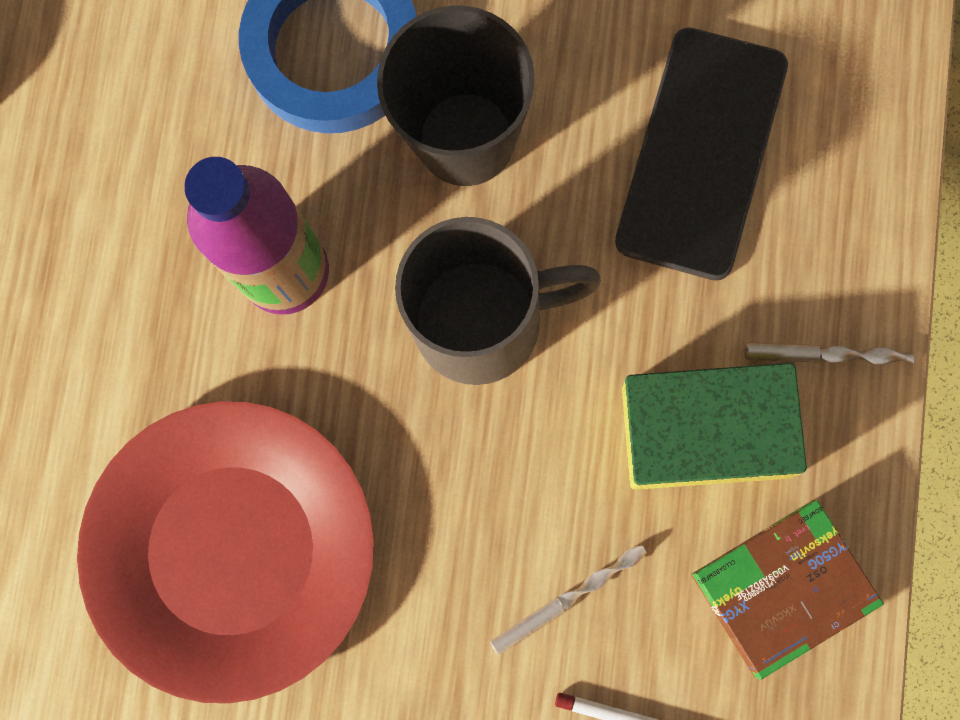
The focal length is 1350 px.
estimated depth of the mug at x=479, y=298: 833 mm
estimated depth of the point at x=831, y=458: 810 mm
estimated depth of the box at x=787, y=589: 771 mm
estimated depth of the plate at x=225, y=552: 814 mm
estimated depth of the point at x=823, y=127: 844 mm
estimated depth of the point at x=685, y=93: 844 mm
